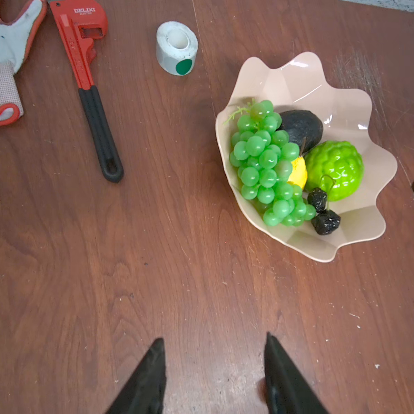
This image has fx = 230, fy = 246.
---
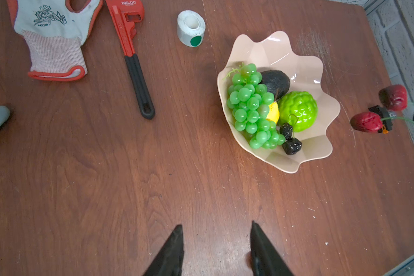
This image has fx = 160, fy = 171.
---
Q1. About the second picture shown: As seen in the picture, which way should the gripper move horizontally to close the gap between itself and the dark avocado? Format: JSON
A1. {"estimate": "right"}

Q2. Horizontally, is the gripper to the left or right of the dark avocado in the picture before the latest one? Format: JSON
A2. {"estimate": "left"}

